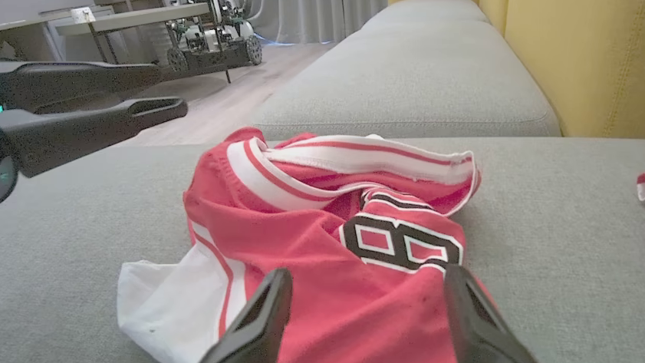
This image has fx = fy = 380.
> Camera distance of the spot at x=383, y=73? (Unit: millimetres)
790 mm.
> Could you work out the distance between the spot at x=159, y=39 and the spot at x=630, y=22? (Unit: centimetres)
Roughly 359.5 cm in a straight line.
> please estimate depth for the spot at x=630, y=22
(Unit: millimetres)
About 473 mm from the camera.
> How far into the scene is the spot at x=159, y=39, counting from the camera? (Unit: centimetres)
It's about 348.0 cm away.
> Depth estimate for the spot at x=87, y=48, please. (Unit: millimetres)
2608 mm or so.
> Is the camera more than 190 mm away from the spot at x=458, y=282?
no
